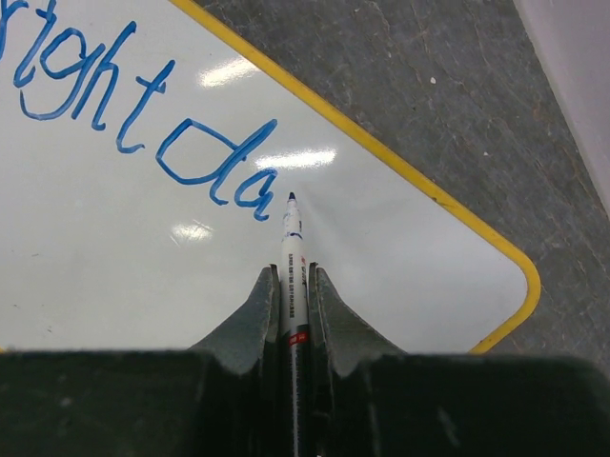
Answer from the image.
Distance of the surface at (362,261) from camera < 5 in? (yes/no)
no
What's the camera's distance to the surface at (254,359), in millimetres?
Maybe 68 mm.
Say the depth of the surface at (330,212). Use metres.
Its depth is about 0.207 m.
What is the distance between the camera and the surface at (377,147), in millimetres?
Close to 191 mm.
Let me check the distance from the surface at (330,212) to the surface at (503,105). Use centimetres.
Looks like 35.8 cm.
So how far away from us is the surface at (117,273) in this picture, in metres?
0.247 m, roughly.
